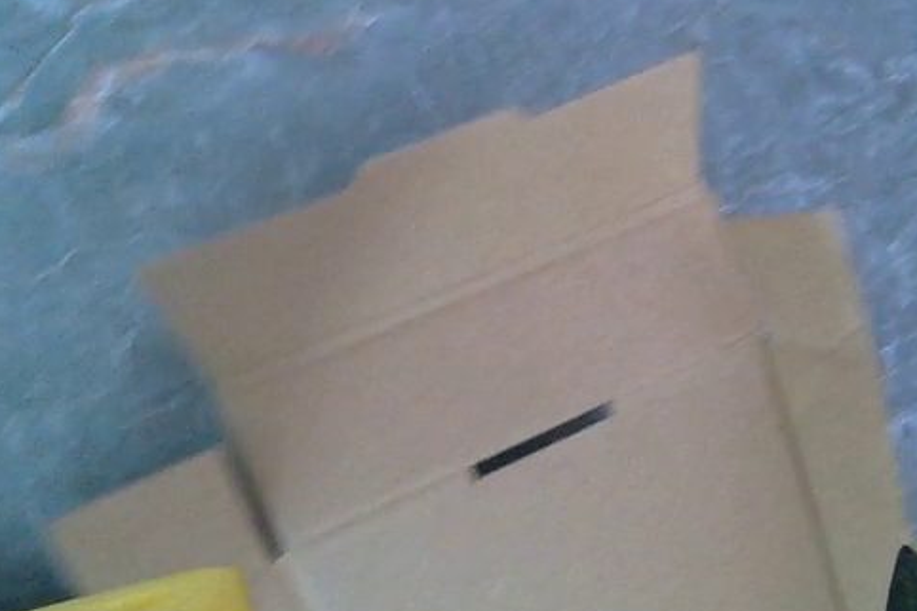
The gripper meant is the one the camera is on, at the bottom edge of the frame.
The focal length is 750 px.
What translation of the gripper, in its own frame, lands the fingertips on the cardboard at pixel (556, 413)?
left 0.1 in, then down 1.4 in, then forward 3.6 in

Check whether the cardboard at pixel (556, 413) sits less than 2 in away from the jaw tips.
no

